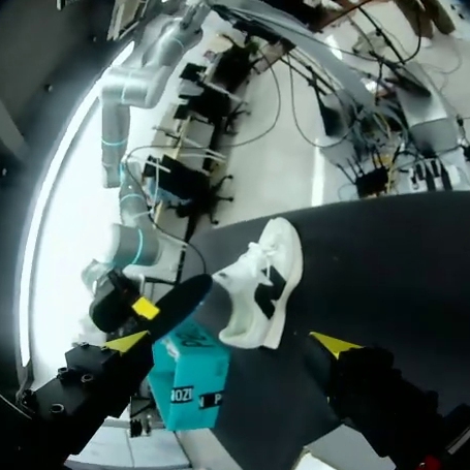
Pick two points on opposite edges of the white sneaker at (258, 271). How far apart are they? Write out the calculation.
Physical size ≈ 28.2 cm
Opposite edges: (234, 345), (276, 218)
Size in pixels = √((276 - 234)² + (345 - 218)²) = 134 px
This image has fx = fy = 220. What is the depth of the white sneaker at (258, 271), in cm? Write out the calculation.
Depth = focal length × physical size / size in pixels = 220 × 28.2 / 134 = 46.3 cm
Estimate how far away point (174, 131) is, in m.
3.098
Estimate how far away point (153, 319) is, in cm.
30.5
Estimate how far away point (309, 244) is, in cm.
43.3
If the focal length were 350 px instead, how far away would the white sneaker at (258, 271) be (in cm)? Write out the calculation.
Depth = focal length × physical size / size in pixels = 350 × 28.2 / 134 = 73.7 cm
